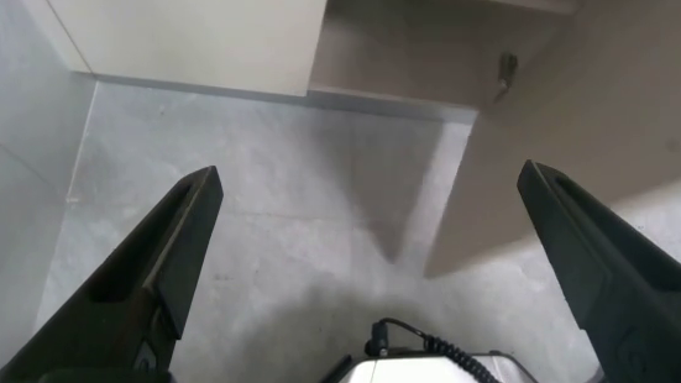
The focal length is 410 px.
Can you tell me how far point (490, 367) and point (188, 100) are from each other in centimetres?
76.8

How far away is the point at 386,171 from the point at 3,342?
0.75 metres

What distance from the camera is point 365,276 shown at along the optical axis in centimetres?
81.9

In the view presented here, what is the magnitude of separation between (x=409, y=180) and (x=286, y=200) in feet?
0.93

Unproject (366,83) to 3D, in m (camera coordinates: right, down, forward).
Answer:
(0.054, -0.216, 0.806)

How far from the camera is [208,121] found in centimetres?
86.5

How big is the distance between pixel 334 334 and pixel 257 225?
0.26m

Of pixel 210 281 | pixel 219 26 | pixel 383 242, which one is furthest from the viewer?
pixel 383 242

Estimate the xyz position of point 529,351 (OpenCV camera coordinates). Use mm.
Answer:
(404, 342, 836)

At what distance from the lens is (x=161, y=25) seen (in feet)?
2.03

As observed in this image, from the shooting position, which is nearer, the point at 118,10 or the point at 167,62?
the point at 118,10

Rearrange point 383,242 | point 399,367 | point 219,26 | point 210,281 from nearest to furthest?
point 399,367, point 219,26, point 210,281, point 383,242

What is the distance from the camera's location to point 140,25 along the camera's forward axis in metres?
0.61

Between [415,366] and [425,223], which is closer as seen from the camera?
[415,366]

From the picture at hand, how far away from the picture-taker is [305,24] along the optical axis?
62.3cm

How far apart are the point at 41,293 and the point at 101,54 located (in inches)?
16.86

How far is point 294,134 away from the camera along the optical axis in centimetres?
89.7

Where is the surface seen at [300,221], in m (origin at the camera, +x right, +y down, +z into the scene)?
(-0.080, 0.064, 0.834)

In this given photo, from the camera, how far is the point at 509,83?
75.2cm

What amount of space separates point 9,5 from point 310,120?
0.55 meters

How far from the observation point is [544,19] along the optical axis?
0.68 meters

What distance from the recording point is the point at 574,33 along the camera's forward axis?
0.58 metres

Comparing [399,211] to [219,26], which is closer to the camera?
[219,26]
